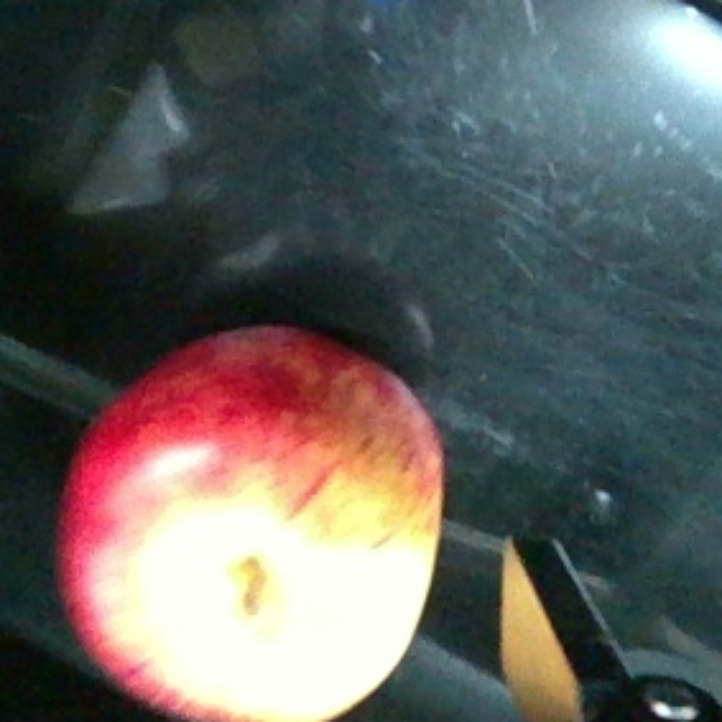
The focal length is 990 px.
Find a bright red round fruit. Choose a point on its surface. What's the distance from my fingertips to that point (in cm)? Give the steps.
Where the fingertips would meet: at (214, 594), depth ≈ 16.4 cm
Bright red round fruit: at (253, 501), depth ≈ 16.9 cm
Ahead = object depth − fingertip depth = 16.9 − 16.4 = 0.5 cm
Right of the fingertips ≈ 0.7 cm
Down from the fingertips ≈ -1.4 cm
Total distance = √(ahead² + right² + down²) = √(0.5² + 0.7² + (-1.4)²) = 1.6 cm
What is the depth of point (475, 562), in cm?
23.7
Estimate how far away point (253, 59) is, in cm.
21.3
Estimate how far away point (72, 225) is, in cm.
22.7
